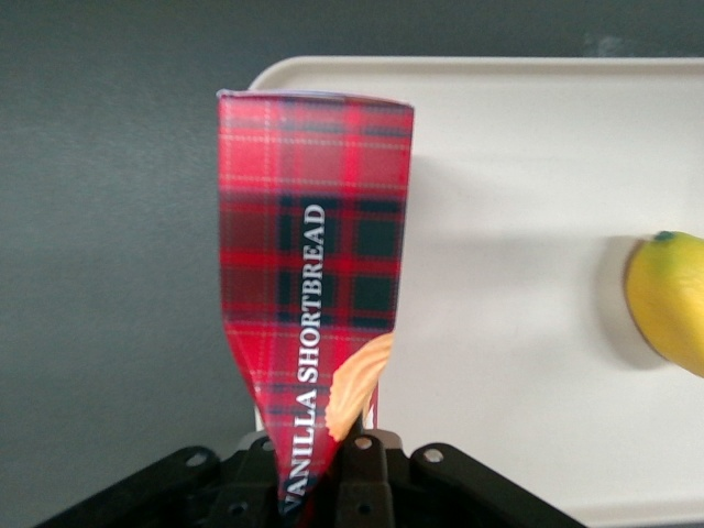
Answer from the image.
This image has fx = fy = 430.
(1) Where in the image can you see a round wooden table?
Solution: not in frame
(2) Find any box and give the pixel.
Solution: (316, 274)
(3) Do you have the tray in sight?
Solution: yep
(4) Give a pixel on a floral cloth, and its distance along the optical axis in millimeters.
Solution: no floral cloth in this image
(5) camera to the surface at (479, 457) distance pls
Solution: 251 mm
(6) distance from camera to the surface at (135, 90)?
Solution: 207 mm
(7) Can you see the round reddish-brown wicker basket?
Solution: nope
